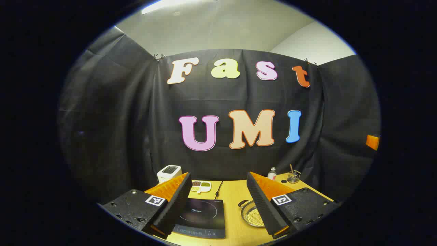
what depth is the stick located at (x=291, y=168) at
69 cm.

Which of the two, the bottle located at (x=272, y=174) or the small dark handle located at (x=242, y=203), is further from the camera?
The bottle.

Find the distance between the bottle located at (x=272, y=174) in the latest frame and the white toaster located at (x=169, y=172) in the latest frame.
72 cm.

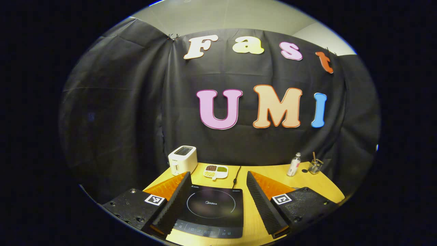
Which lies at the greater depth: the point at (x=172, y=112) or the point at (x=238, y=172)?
The point at (x=172, y=112).

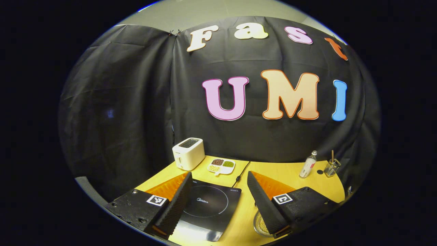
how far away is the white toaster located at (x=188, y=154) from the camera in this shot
58 cm.

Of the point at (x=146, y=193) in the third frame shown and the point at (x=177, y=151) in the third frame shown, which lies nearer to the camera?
The point at (x=146, y=193) in the third frame shown.

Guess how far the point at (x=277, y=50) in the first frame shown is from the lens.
141 cm.

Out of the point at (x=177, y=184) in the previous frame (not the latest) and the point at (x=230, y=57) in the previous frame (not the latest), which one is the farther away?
The point at (x=230, y=57) in the previous frame (not the latest).

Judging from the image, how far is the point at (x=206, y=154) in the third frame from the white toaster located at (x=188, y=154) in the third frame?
28 cm.

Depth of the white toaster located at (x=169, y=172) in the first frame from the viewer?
63 cm.

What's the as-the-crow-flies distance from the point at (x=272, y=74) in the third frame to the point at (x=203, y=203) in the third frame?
76 cm.

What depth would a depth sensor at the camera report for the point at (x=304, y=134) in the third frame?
52 cm.

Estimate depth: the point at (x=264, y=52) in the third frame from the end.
78 cm.

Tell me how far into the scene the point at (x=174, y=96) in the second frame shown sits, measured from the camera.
78 cm.

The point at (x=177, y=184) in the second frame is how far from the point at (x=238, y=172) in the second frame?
65 cm.

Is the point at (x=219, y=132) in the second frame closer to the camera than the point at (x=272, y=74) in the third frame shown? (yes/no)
No.

